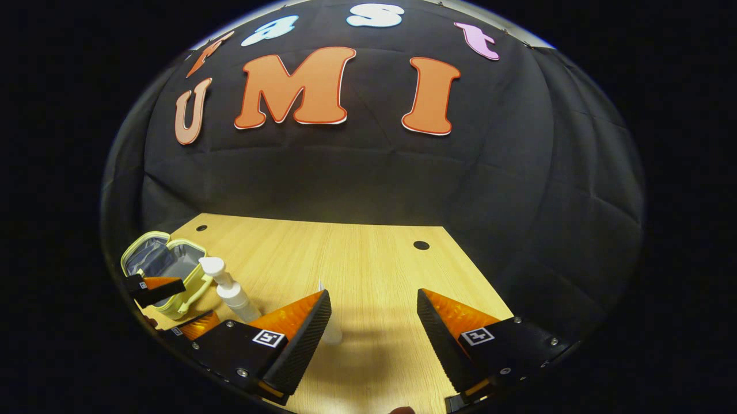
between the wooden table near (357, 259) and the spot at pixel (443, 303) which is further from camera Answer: wooden table near (357, 259)
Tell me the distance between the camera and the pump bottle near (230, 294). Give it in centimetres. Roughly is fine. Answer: 18
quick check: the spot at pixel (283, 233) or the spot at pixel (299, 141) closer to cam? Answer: spot at pixel (299, 141)
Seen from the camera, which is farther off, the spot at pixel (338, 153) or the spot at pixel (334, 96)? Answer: spot at pixel (338, 153)
